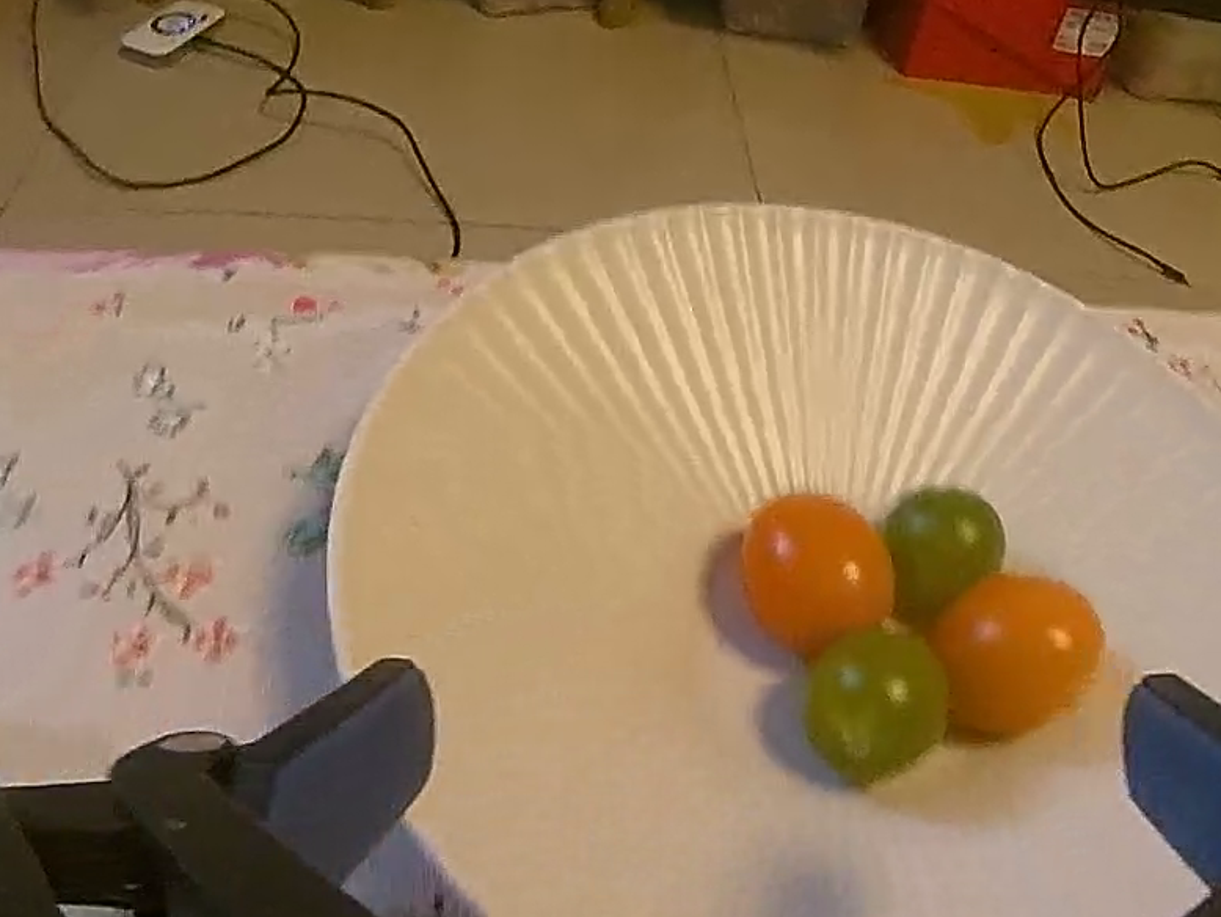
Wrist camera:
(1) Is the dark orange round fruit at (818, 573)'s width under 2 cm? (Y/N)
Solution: N
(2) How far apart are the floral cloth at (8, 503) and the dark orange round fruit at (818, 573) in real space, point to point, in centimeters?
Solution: Close to 18 cm.
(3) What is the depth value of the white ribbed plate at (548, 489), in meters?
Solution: About 0.24 m from the camera.
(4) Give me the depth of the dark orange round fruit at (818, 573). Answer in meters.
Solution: The camera is 0.23 m from the dark orange round fruit at (818, 573).
